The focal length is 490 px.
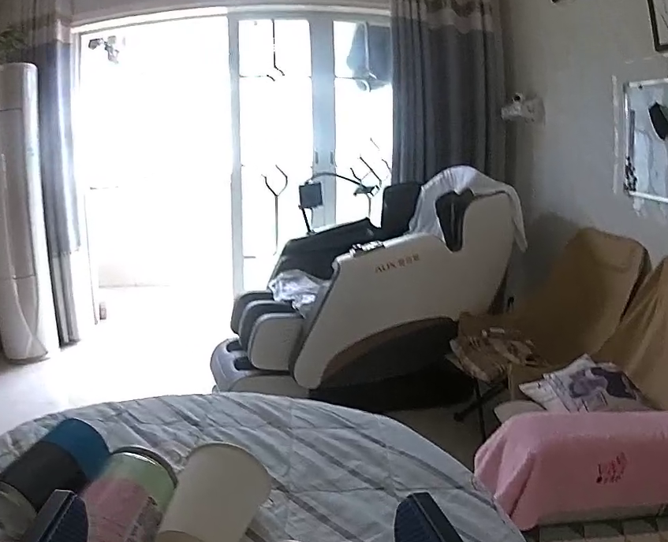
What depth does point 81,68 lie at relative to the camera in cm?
261.3

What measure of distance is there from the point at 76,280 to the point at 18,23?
1.71 meters

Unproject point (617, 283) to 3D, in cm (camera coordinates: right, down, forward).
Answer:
(105.9, -1.0, 159.1)

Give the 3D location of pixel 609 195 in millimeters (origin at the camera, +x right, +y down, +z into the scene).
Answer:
(1140, -362, 1769)

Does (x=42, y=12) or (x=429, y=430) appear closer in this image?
(x=429, y=430)

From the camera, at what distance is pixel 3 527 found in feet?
0.90

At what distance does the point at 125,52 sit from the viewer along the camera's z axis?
2918mm

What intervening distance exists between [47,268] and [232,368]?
1369mm

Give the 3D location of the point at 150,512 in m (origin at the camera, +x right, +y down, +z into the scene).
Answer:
(-0.121, 0.161, 0.281)

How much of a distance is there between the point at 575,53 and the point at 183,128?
2390mm

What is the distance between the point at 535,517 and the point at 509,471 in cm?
10.3

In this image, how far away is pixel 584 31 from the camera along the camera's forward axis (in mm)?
1780

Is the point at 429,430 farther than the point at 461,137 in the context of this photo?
No

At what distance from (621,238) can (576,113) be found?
25.67 inches

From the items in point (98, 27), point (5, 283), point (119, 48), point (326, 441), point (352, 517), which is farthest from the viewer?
point (119, 48)

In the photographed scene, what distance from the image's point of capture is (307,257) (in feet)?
7.50

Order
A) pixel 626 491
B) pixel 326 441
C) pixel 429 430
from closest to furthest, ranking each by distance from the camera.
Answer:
pixel 326 441, pixel 626 491, pixel 429 430

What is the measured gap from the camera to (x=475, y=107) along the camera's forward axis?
2614mm

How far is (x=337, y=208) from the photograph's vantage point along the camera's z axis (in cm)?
253.2

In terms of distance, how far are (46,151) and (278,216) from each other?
4.684 ft

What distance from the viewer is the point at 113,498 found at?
273 millimetres

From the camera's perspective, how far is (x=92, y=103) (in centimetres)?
292.9

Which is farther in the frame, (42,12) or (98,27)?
(98,27)
